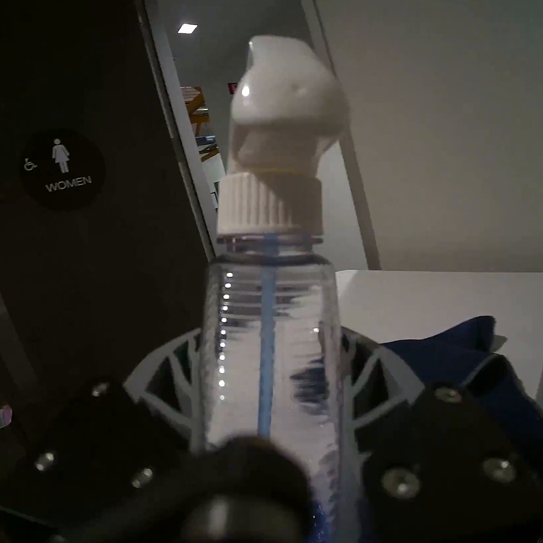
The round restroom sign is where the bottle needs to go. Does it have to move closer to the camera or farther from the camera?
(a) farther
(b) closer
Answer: a
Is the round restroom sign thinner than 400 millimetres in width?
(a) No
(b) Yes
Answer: b
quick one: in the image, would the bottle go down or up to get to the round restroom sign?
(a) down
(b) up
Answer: b
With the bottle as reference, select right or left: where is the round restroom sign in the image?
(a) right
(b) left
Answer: b
